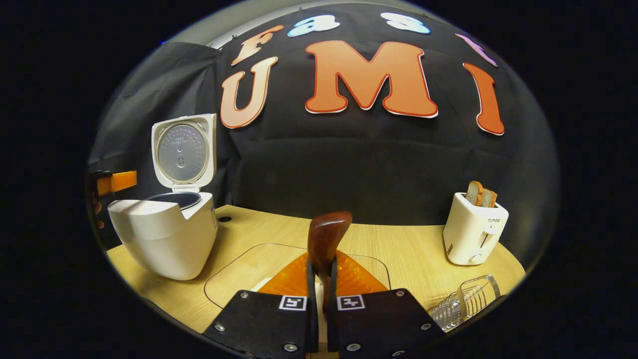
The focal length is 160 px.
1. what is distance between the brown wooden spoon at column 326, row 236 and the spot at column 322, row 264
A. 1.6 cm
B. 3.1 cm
B. 3.1 cm
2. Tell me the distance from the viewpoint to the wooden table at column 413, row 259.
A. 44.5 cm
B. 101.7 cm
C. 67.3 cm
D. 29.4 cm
D. 29.4 cm
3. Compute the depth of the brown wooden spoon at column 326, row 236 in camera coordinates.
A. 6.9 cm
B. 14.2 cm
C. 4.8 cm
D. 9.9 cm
D. 9.9 cm
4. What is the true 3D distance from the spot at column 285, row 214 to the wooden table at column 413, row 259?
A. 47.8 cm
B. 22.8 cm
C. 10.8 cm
A. 47.8 cm
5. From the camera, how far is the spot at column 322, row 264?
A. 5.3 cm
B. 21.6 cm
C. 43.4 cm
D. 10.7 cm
D. 10.7 cm
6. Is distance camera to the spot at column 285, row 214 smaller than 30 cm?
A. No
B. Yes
A. No
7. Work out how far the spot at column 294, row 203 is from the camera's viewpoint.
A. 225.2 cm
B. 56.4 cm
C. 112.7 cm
B. 56.4 cm
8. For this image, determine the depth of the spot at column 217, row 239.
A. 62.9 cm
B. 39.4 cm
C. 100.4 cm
B. 39.4 cm
